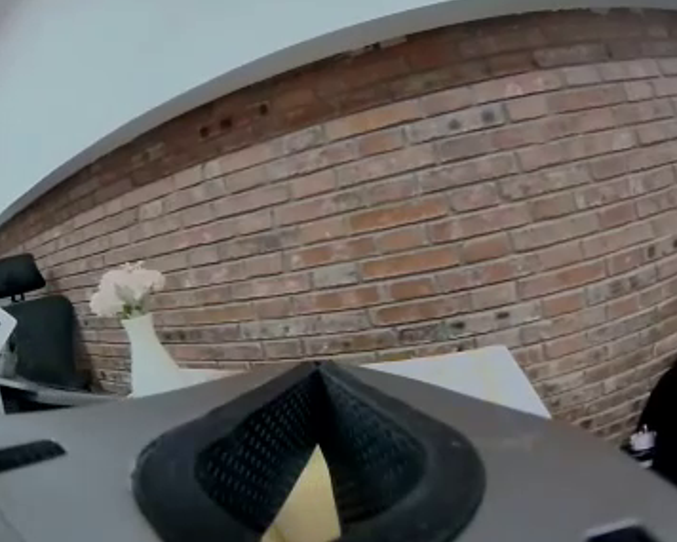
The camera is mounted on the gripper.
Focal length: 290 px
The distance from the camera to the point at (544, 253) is 61cm.
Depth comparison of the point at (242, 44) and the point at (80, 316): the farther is the point at (80, 316).
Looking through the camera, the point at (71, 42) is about 58cm away.
